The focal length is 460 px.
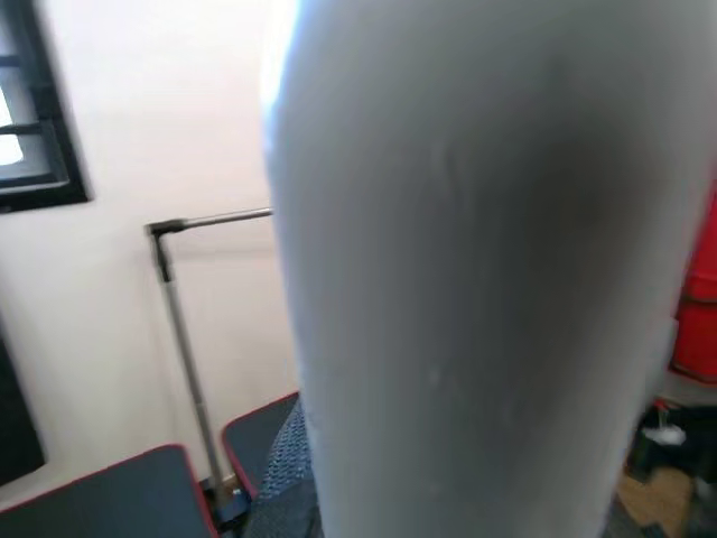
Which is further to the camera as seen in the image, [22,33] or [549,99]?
[22,33]

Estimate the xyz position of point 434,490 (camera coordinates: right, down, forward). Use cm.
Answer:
(1.3, 3.9, 7.8)

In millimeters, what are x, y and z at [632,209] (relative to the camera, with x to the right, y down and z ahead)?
(41, -8, 68)

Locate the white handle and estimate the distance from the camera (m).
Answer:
[472, 280], 0.066 m

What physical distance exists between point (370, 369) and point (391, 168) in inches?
1.29

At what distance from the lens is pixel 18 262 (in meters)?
0.789

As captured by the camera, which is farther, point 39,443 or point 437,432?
point 39,443

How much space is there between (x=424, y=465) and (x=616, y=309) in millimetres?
41

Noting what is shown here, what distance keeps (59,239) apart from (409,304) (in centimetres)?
93.5

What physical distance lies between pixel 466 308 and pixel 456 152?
23 millimetres

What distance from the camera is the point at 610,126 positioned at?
0.062 meters

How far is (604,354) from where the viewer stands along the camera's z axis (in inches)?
3.00

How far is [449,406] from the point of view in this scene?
72mm

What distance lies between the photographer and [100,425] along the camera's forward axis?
35.81 inches

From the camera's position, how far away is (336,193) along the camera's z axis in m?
0.070

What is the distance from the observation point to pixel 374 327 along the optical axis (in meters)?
0.072

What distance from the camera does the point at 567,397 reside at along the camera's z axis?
75 millimetres

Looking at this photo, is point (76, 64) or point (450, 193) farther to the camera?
point (76, 64)
